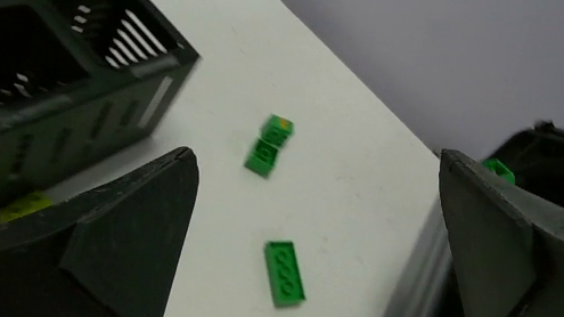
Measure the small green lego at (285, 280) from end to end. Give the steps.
Actual size: about 6.5 cm
Edges: (278, 242), (290, 305)
Size in the image = sqrt((290 - 278)^2 + (305 - 242)^2) = 64 px
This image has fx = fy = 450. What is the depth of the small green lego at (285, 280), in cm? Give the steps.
Depth = focal length * actual size / size in the image = 450 * 6.5 / 64 = 45.7 cm
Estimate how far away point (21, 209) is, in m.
0.341
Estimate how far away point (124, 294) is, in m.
0.098
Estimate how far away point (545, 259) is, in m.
0.074
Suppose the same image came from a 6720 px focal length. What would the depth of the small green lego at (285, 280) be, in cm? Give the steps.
Depth = focal length * actual size / size in the image = 6720 * 6.5 / 64 = 682.5 cm
